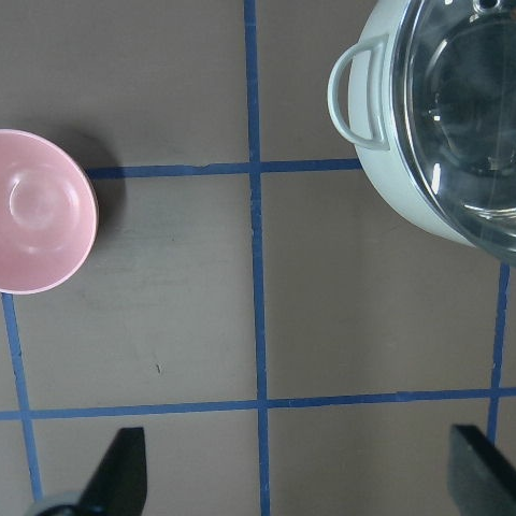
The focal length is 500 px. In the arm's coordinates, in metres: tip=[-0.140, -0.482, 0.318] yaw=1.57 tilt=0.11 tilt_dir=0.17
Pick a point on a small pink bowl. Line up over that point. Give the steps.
Small pink bowl: pixel (13, 210)
Spot straight below the gripper: (262, 250)
Error right in the image ≈ -0.225 m
Error up in the image ≈ 0.041 m
Image right, in the arm's axes = (cos(yaw), sin(yaw)) = (cos(1.57), sin(1.57)) = (0.001, 1.000)
Image up, in the arm's axes = (-sin(yaw), cos(yaw)) = (-1.000, 0.001)
Move = error right · image right + error up · image up = -0.225 · (0.001, 1.000) + 0.041 · (-1.000, 0.001) = (-0.041, -0.225) m
New position = tip + move = (-0.140, -0.482) + (-0.041, -0.225) = (-0.181, -0.707) m
Distance to move = √((-0.041)² + (-0.225)²) = 0.229 m
Already lined up (within 0.02 m)? 0.229 ≥ 0.02, so no
